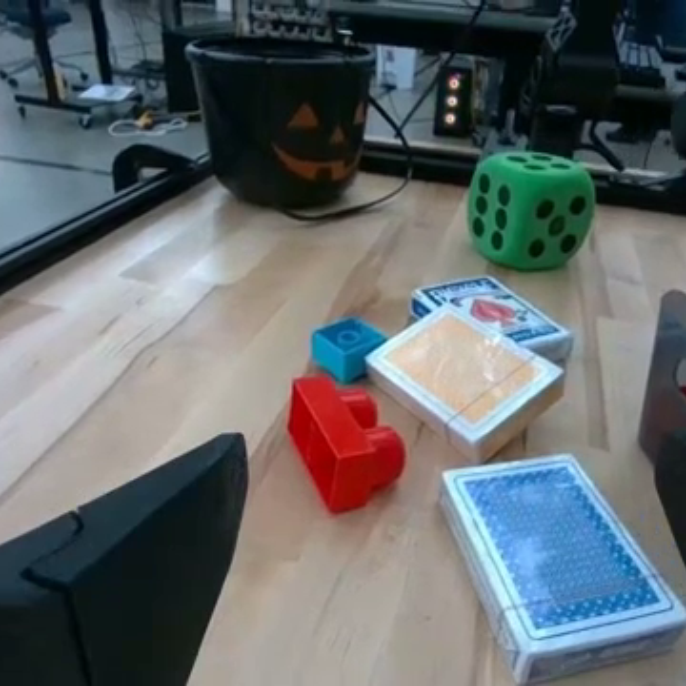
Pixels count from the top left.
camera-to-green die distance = 48.4 centimeters
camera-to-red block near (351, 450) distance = 27.2 centimeters
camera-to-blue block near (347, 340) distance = 37.4 centimeters
